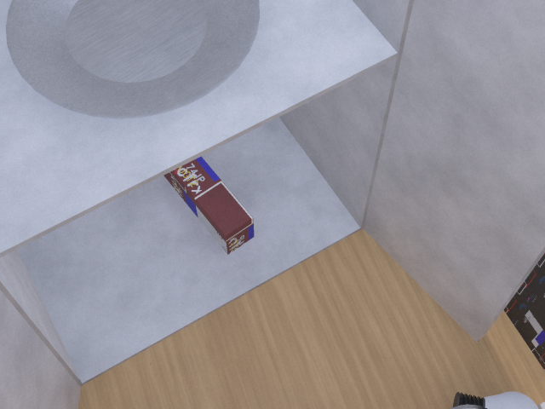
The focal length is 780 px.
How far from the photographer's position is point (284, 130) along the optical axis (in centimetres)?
93.7

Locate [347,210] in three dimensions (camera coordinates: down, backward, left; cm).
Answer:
(0.7, -88.5, -8.5)

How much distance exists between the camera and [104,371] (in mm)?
799

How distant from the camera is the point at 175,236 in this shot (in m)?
0.871

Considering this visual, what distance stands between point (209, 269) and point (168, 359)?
0.106 metres

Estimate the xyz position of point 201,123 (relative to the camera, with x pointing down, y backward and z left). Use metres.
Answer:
(-0.060, -0.577, 0.053)

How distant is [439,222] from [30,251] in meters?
0.447

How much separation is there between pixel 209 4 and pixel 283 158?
1.047 ft

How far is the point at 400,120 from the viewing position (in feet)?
2.200

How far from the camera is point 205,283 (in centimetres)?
84.4

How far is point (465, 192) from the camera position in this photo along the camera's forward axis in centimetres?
65.6

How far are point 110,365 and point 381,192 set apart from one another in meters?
0.328

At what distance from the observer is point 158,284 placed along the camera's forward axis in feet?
2.769

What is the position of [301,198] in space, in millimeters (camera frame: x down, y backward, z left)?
(-6, -893, -34)

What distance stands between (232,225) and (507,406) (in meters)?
0.324

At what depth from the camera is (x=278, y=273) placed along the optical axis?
849 millimetres

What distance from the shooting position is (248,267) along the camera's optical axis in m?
0.853
